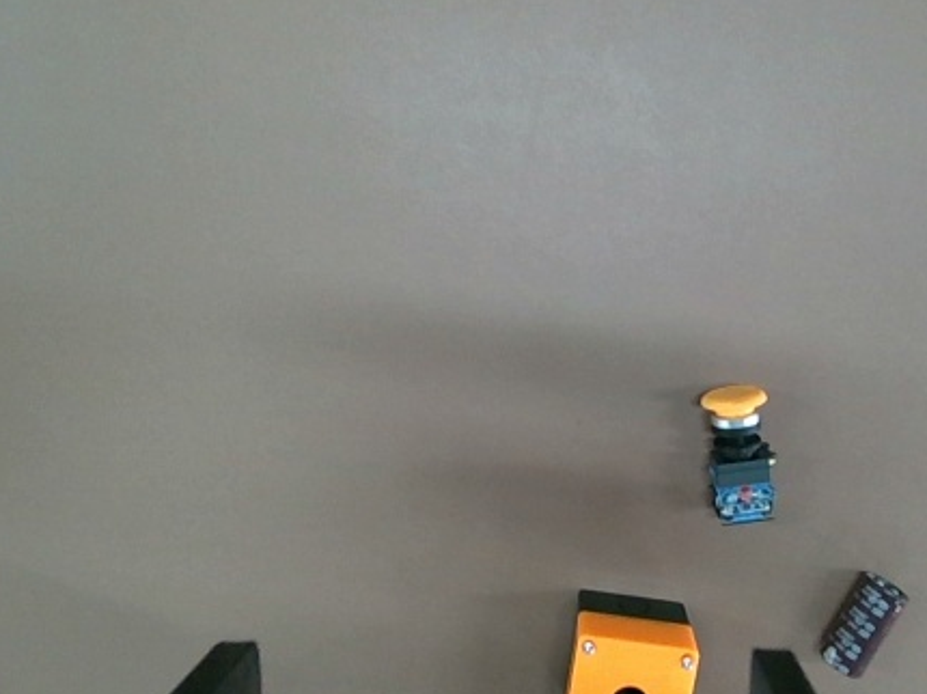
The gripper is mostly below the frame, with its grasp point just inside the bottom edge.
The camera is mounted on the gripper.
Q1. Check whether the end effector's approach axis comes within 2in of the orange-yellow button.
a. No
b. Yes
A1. a

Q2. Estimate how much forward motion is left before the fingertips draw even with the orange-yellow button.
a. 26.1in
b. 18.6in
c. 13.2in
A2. c

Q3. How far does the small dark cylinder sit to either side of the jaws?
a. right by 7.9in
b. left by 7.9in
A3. a

